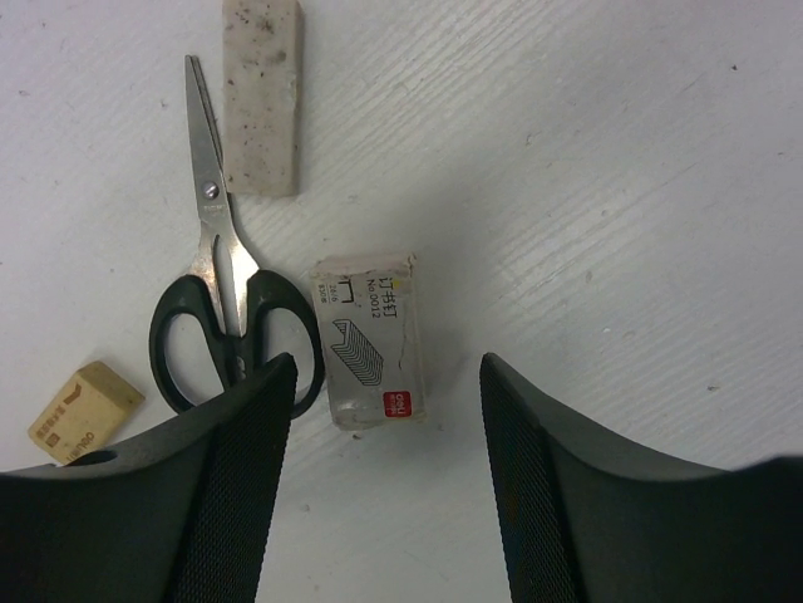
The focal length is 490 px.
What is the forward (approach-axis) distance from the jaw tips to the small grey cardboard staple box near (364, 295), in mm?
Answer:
19 millimetres.
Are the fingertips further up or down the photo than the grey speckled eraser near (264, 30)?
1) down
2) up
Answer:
1) down
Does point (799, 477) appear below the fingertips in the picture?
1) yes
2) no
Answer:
1) yes
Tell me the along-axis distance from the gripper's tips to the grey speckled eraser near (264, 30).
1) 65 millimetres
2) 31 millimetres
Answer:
1) 65 millimetres
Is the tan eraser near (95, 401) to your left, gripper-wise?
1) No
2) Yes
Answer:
2) Yes
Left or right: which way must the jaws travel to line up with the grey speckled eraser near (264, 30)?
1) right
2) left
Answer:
2) left
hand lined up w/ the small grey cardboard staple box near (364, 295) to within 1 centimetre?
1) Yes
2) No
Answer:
2) No
